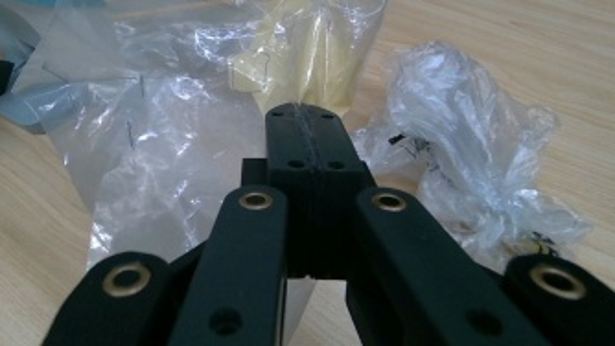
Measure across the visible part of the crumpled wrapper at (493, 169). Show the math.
Actual size ~ 10.6 cm
Opposite edges: (391, 82), (576, 240)
Size in pixels = sqrt((576 - 391)**2 + (240 - 82)**2) = 243 px
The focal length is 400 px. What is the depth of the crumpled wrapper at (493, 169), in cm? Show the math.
Distance = focal length * actual size / size in pixels = 400 * 10.6 / 243 = 17.4 cm
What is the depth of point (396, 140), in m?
0.186
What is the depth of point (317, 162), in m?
0.086
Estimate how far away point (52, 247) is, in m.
0.200
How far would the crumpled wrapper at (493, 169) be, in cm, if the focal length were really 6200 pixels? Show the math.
Distance = focal length * actual size / size in pixels = 6200 * 10.6 / 243 = 270.5 cm
